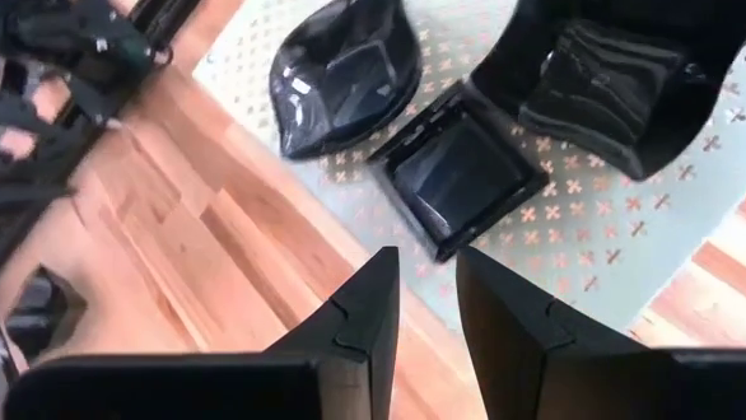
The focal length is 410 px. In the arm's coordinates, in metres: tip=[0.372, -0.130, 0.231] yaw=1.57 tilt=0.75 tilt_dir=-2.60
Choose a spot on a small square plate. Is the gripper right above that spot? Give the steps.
Small square plate: pixel (461, 172)
Where the gripper would land: (536, 288)
Error right in the image ≈ -0.014 m
Error up in the image ≈ 0.050 m
Image right, in the arm's axes = (cos(yaw), sin(yaw)) = (cos(1.57), sin(1.57)) = (0.001, 1.000)
Image up, in the arm's axes = (-sin(yaw), cos(yaw)) = (-1.000, 0.001)
Move = error right * image right + error up * image up = -0.014 * (0.001, 1.000) + 0.050 * (-1.000, 0.001) = (-0.050, -0.014) m
New position = tip + move = (0.372, -0.130) + (-0.050, -0.014) = (0.322, -0.144) m
Distance to move = sqrt((-0.050)^2 + (-0.014)^2) = 0.052 m
Lined up (within 0.02 m)? 0.052 >= 0.02, so no
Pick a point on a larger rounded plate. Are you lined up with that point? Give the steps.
Larger rounded plate: pixel (634, 51)
Where the gripper would land: (536, 288)
Error right in the image ≈ 0.068 m
Error up in the image ≈ 0.101 m
Image right, in the arm's axes = (cos(yaw), sin(yaw)) = (cos(1.57), sin(1.57)) = (0.001, 1.000)
Image up, in the arm's axes = (-sin(yaw), cos(yaw)) = (-1.000, 0.001)
Move = error right * image right + error up * image up = 0.068 * (0.001, 1.000) + 0.101 * (-1.000, 0.001) = (-0.101, 0.068) m
New position = tip + move = (0.372, -0.130) + (-0.101, 0.068) = (0.271, -0.062) m
Distance to move = sqrt((-0.101)^2 + 0.068^2) = 0.122 m
Lined up (within 0.02 m)? 0.122 >= 0.02, so no
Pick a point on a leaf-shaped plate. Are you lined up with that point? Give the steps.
Leaf-shaped plate: pixel (345, 69)
Where the gripper would land: (536, 288)
Error right in the image ≈ -0.071 m
Error up in the image ≈ 0.112 m
Image right, in the arm's axes = (cos(yaw), sin(yaw)) = (cos(1.57), sin(1.57)) = (0.001, 1.000)
Image up, in the arm's axes = (-sin(yaw), cos(yaw)) = (-1.000, 0.001)
Move = error right * image right + error up * image up = -0.071 * (0.001, 1.000) + 0.112 * (-1.000, 0.001) = (-0.112, -0.071) m
New position = tip + move = (0.372, -0.130) + (-0.112, -0.071) = (0.260, -0.201) m
Distance to move = sqrt((-0.112)^2 + (-0.071)^2) = 0.133 m
Lined up (within 0.02 m)? 0.133 >= 0.02, so no
